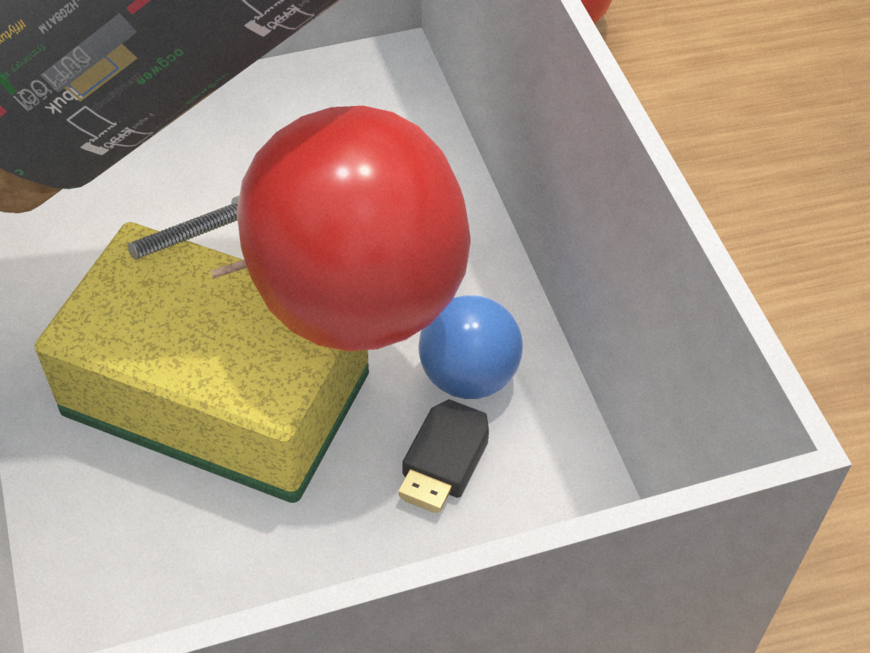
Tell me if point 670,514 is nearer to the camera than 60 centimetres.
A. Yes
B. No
A.

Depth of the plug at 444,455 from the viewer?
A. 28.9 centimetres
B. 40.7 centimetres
B.

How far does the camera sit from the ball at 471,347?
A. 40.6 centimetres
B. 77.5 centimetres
A.

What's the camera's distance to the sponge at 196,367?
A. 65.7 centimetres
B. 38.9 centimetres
B.

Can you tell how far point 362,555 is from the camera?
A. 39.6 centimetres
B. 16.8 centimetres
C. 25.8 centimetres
A.

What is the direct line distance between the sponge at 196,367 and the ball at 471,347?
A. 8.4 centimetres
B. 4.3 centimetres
A.

